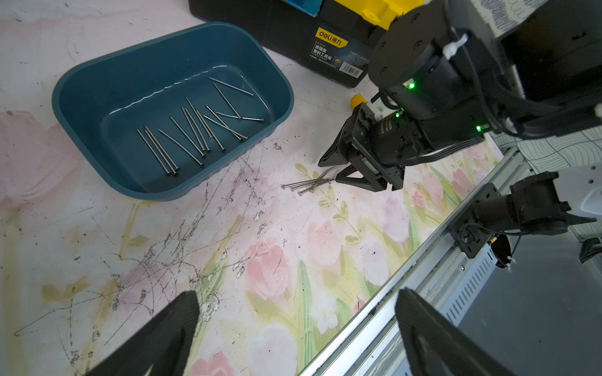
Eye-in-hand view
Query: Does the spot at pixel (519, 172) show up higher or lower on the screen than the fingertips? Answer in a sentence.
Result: The spot at pixel (519, 172) is higher in the frame.
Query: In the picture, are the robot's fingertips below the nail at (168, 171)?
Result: Yes.
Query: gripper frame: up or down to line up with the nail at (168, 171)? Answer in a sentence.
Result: It's down.
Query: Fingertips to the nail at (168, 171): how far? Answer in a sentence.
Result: It measures 25.5cm.
